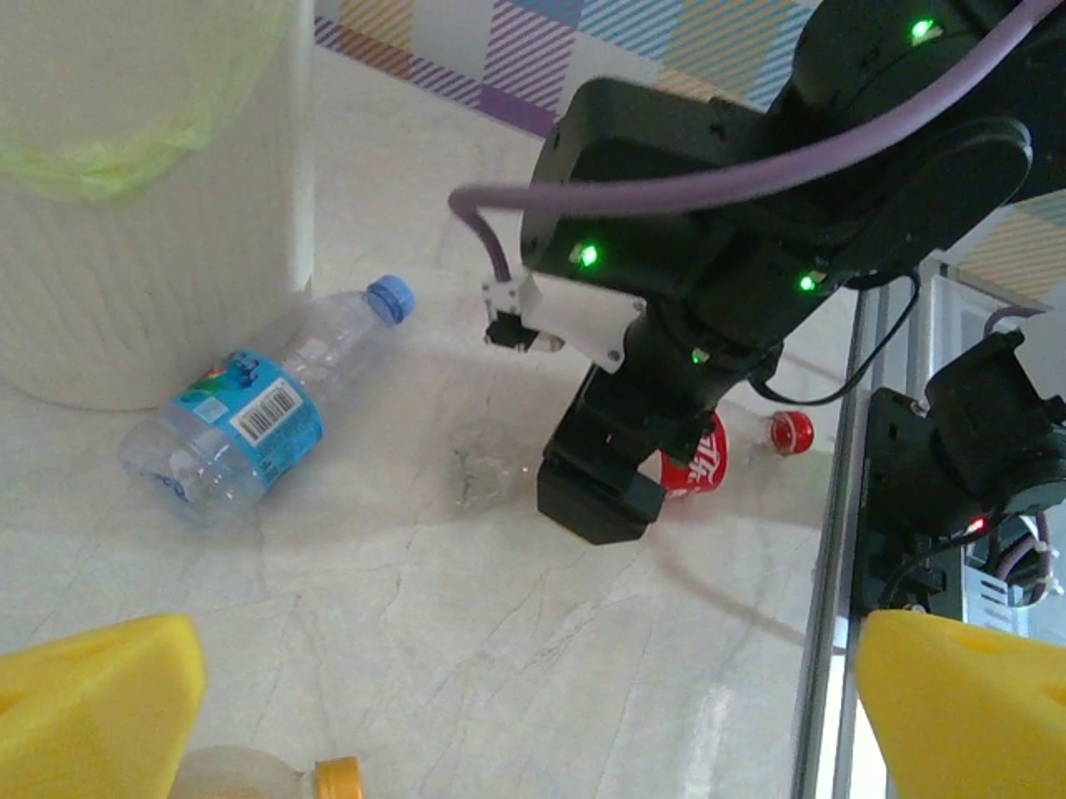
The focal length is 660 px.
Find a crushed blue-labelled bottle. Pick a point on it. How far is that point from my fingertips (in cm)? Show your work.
Where the fingertips would meet: at (529, 649), depth: about 9.3 cm
Crushed blue-labelled bottle: at (217, 448), depth: about 33.1 cm
Forward = object depth - fingertip depth = 33.1 - 9.3 = 23.8 cm
Right of the fingertips: about -15.6 cm
Down from the fingertips: about -1.1 cm
Total distance = sqrt(forward^2 + right^2 + down^2) = sqrt(23.8^2 + (-15.6)^2 + (-1.1)^2) = 28.5 cm
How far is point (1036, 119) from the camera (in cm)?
18.3
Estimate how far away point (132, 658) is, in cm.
7.6
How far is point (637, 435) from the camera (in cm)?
29.9
